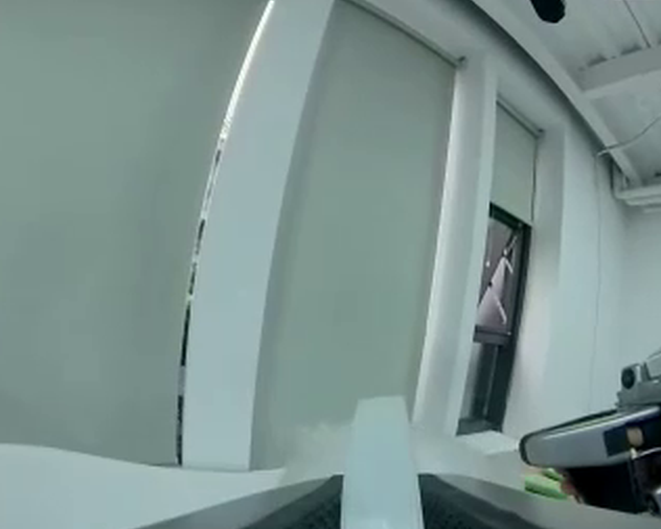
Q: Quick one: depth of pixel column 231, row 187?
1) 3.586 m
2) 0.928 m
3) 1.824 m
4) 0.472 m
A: 2)
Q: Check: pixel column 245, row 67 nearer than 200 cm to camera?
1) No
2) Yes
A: 2)
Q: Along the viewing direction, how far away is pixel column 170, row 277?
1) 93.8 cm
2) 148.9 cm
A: 1)
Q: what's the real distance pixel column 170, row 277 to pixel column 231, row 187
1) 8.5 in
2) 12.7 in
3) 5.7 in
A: 2)
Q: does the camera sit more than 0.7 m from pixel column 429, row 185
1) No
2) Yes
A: 2)
